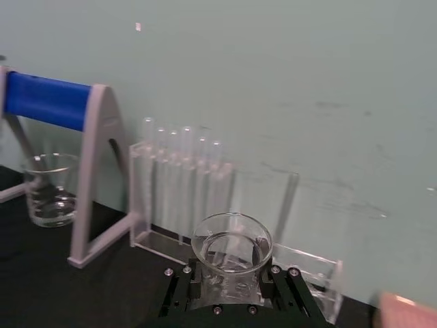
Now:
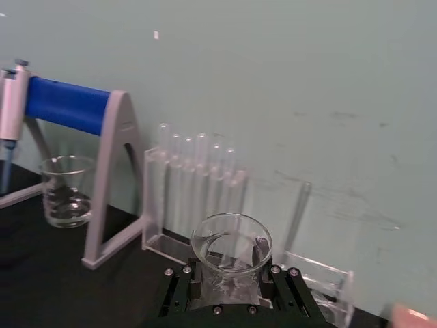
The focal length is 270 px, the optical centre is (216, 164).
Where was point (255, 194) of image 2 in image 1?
[243, 187]
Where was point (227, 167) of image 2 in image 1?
[214, 160]
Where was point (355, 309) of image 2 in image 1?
[344, 297]
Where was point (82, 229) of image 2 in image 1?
[68, 228]
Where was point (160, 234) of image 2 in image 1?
[149, 230]
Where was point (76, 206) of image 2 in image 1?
[62, 204]
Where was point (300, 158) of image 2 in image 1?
[287, 149]
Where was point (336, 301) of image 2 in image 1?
[325, 290]
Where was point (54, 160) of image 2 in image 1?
[37, 158]
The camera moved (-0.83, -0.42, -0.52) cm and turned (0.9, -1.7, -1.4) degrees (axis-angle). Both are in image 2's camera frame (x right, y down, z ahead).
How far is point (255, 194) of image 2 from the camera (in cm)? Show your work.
Same point in image 1: (243, 187)
Lens distortion: small
Corrected for the turn = (243, 187) rotated by (-0.9, 1.7, 1.4) degrees = (251, 192)
Disparity in x = 251 - 255 = -4 px, too small to triangulate
Depth ≈ 44.1 cm
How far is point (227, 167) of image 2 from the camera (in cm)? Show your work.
Same point in image 1: (214, 160)
Lens distortion: small
Corrected for the turn = (214, 160) rotated by (-0.9, 1.7, 1.4) degrees = (222, 164)
Disparity in x = 222 - 227 = -5 px, too small to triangulate
Depth ≈ 39.3 cm
